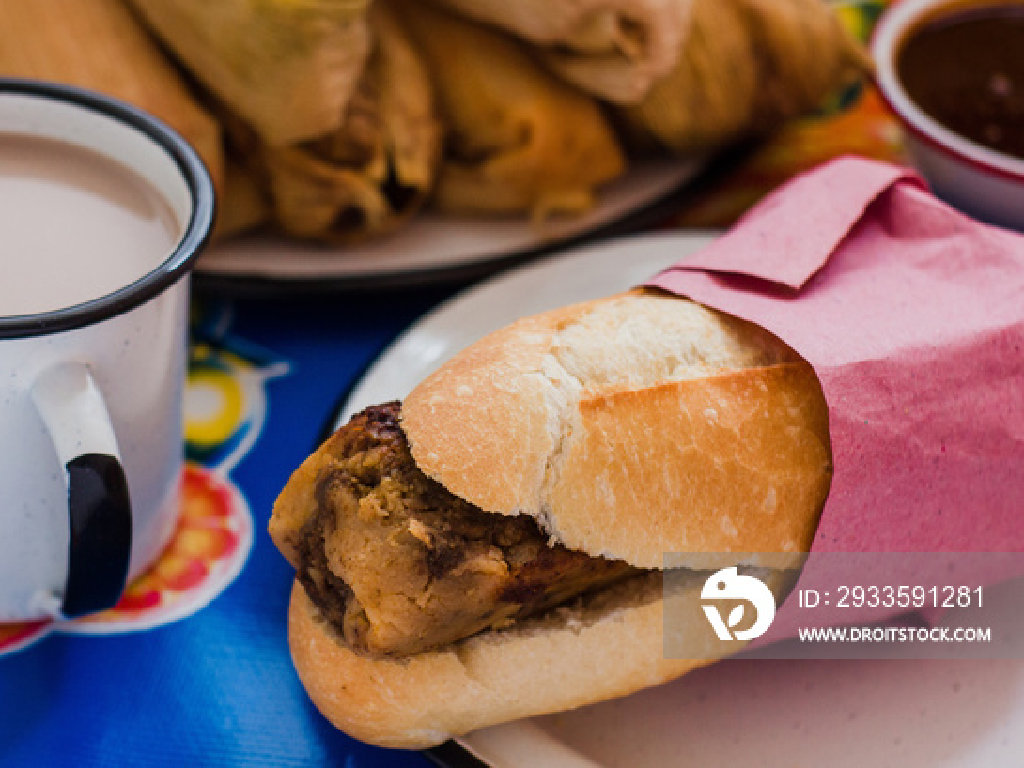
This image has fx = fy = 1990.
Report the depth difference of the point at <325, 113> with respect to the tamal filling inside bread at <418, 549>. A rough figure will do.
Approx. 12 cm.
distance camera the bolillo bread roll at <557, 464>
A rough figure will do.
Approx. 36 cm.
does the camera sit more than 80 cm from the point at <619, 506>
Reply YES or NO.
NO.
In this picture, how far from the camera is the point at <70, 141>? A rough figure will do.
Approx. 40 cm.
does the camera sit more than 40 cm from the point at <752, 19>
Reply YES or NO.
YES.
